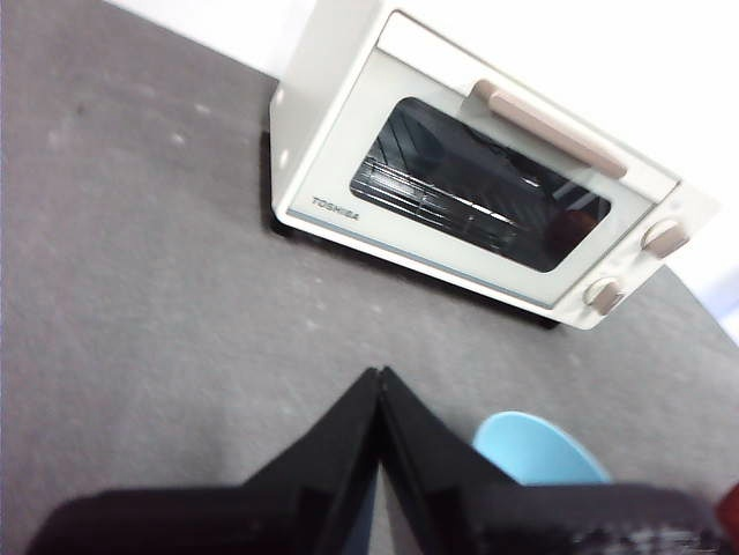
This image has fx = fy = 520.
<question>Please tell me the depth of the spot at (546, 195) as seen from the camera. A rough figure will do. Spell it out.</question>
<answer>Four hundred thirty-four millimetres.</answer>
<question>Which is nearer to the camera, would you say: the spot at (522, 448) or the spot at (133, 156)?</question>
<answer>The spot at (522, 448).</answer>
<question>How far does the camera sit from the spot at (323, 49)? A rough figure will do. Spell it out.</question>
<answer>Four hundred fourteen millimetres.</answer>
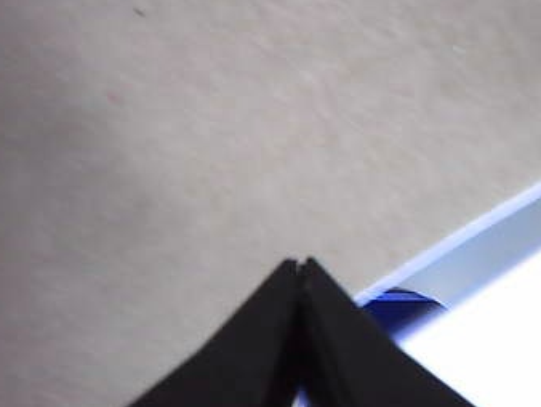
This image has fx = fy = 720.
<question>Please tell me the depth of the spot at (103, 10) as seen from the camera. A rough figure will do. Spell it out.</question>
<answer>Three hundred sixty-eight millimetres.</answer>
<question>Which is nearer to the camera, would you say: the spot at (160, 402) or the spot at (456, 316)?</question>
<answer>The spot at (160, 402).</answer>
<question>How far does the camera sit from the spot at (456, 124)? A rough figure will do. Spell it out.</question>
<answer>Four hundred six millimetres.</answer>
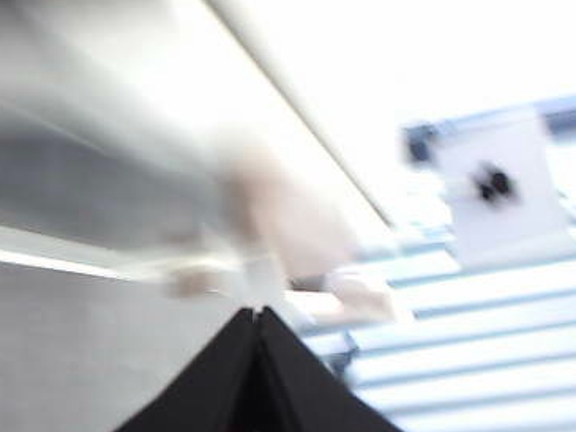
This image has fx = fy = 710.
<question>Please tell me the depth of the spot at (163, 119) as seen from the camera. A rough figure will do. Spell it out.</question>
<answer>One hundred eighty-nine millimetres.</answer>
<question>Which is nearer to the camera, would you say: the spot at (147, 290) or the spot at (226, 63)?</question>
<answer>The spot at (226, 63).</answer>
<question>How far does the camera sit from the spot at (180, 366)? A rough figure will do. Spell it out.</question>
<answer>Five hundred seventy-eight millimetres.</answer>
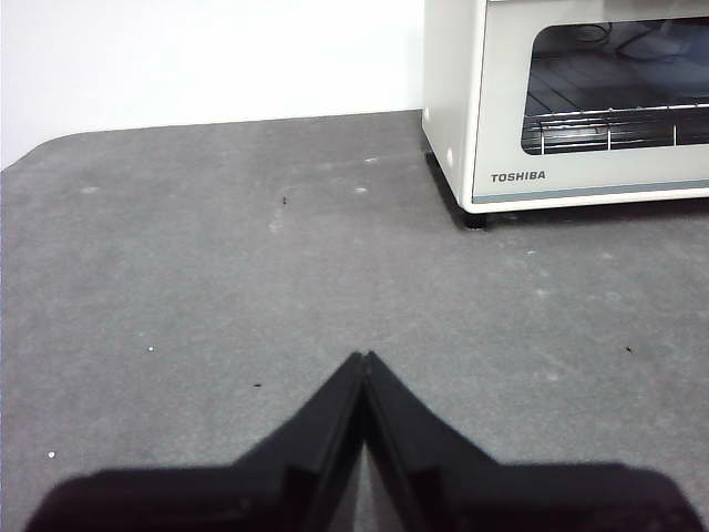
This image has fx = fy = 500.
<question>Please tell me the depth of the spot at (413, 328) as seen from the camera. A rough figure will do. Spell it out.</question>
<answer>Three hundred eighteen millimetres.</answer>
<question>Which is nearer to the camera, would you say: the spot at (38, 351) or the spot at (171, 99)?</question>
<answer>The spot at (38, 351).</answer>
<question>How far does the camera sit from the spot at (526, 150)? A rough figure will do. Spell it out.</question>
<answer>Three hundred seventy-one millimetres.</answer>
